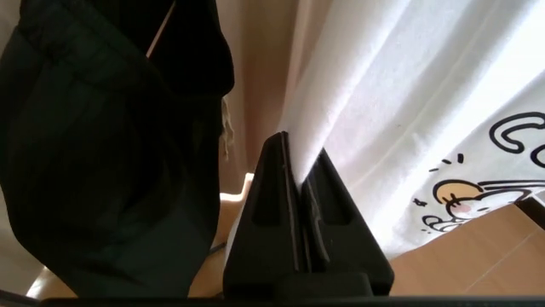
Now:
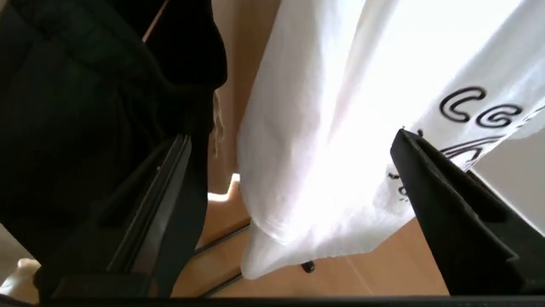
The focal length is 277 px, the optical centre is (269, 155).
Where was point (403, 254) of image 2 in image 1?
[420, 252]
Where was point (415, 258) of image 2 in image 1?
[433, 257]
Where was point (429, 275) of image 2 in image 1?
[448, 273]
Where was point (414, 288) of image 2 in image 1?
[432, 287]
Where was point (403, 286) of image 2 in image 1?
[420, 285]
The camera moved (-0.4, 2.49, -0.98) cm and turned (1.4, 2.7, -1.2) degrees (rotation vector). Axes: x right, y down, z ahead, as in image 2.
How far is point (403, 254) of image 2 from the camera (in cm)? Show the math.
In image 1: (420, 252)
Lens distortion: small
Corrected for the turn = (420, 252) rotated by (-1.4, -2.7, 1.2) degrees = (403, 260)
Disparity in y = 260 - 254 = 6 px, too small to triangulate
Depth ≈ 121.2 cm
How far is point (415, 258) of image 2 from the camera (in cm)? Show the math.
In image 1: (433, 257)
Lens distortion: small
Corrected for the turn = (433, 257) rotated by (-1.4, -2.7, 1.2) degrees = (415, 265)
Disparity in y = 265 - 258 = 7 px, too small to triangulate
Depth ≈ 120.5 cm
